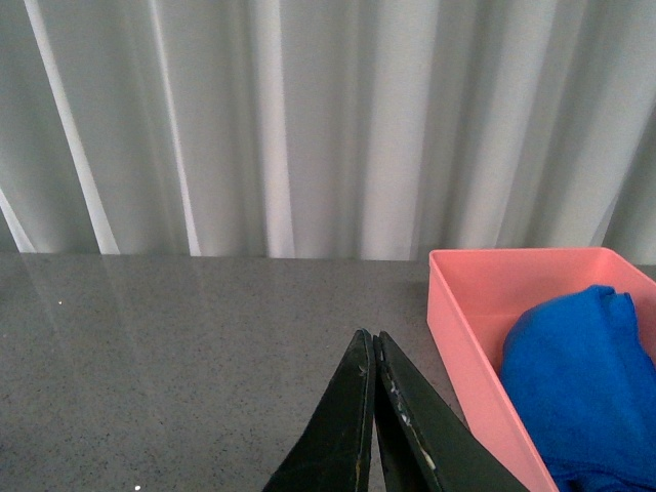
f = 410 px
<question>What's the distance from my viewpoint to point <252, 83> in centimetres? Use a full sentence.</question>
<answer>In camera coordinates, point <252, 83> has a depth of 58.5 cm.</answer>
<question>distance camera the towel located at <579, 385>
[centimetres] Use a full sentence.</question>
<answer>The distance from the camera to the towel located at <579, 385> comes out to 38.3 cm.</answer>
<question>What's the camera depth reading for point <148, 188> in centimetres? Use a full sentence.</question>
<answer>In this image, the depth of point <148, 188> is roughly 68.3 cm.</answer>
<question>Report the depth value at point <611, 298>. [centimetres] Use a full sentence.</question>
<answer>The z-distance from the camera to point <611, 298> is 42.3 cm.</answer>
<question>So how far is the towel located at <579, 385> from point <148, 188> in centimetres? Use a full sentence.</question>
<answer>Going straight from the towel located at <579, 385> to point <148, 188> covers 66.1 cm.</answer>
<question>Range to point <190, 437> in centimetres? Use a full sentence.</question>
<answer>The scene depth at point <190, 437> is 39.8 cm.</answer>
